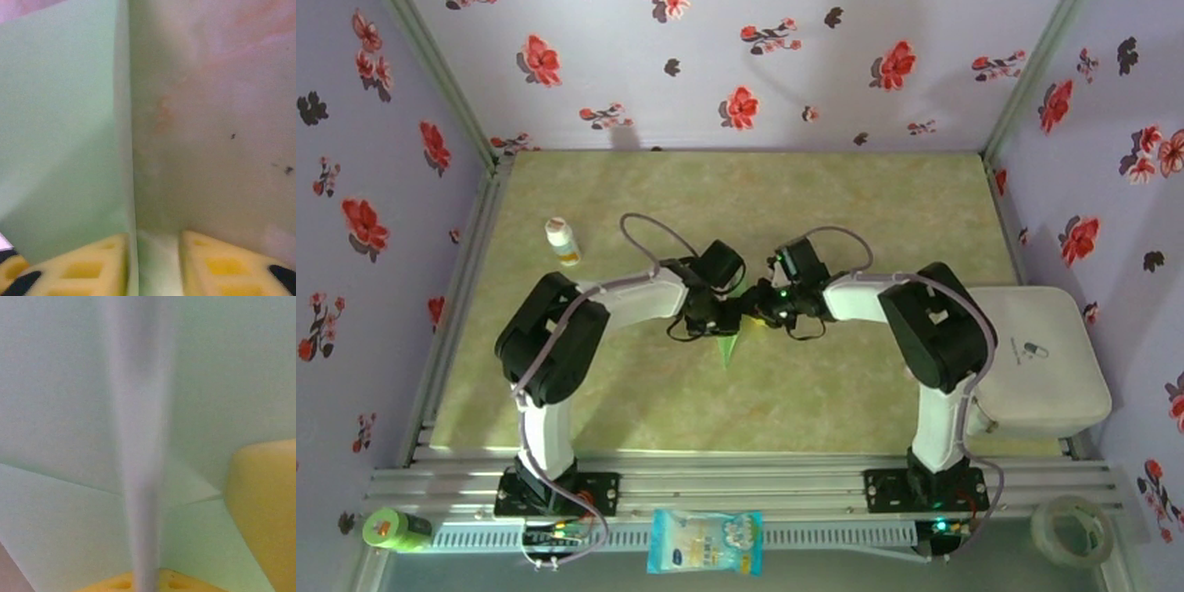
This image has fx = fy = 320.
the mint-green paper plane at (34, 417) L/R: left
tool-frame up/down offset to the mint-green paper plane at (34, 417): up by 4.6 cm
